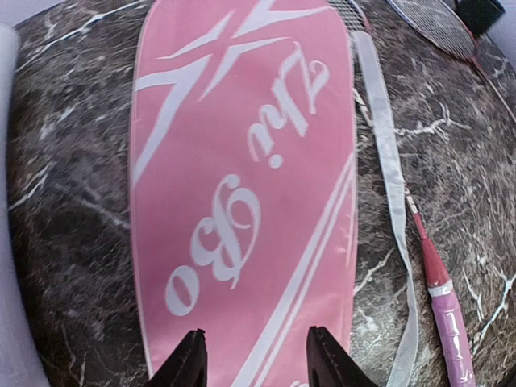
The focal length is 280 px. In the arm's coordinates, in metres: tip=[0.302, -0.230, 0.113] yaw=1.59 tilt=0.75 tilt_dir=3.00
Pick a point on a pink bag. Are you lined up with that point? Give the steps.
Pink bag: at (244, 179)
Where the gripper would land if lowered vertically: (237, 313)
Offset right in the picture ≈ 0.006 m
Offset up in the picture ≈ 0.100 m
Picture right, in the arm's axes = (cos(yaw), sin(yaw)) = (cos(1.59), sin(1.59)) = (-0.019, 1.000)
Picture up, in the arm's axes = (-sin(yaw), cos(yaw)) = (-1.000, -0.019)
Move = offset right * picture right + offset up * picture up = 0.006 * (-0.019, 1.000) + 0.100 * (-1.000, -0.019) = (-0.100, 0.004) m
Goal = tip + move = (0.302, -0.230) + (-0.100, 0.004) = (0.202, -0.226) m
Distance to move = sqrt((-0.100)^2 + 0.004^2) = 0.100 m
Lined up (within 0.02 m)? 0.100 >= 0.02, so no
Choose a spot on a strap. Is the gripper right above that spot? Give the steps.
Strap: at (372, 70)
Where the gripper would land if lowered vertically: (237, 313)
Offset right in the picture ≈ 0.152 m
Offset up in the picture ≈ 0.240 m
Picture right, in the arm's axes = (cos(yaw), sin(yaw)) = (cos(1.59), sin(1.59)) = (-0.019, 1.000)
Picture up, in the arm's axes = (-sin(yaw), cos(yaw)) = (-1.000, -0.019)
Move = offset right * picture right + offset up * picture up = 0.152 * (-0.019, 1.000) + 0.240 * (-1.000, -0.019) = (-0.243, 0.147) m
Goal = tip + move = (0.302, -0.230) + (-0.243, 0.147) = (0.059, -0.083) m
Distance to move = sqrt((-0.243)^2 + 0.147^2) = 0.284 m
Lined up (within 0.02 m)? 0.284 >= 0.02, so no
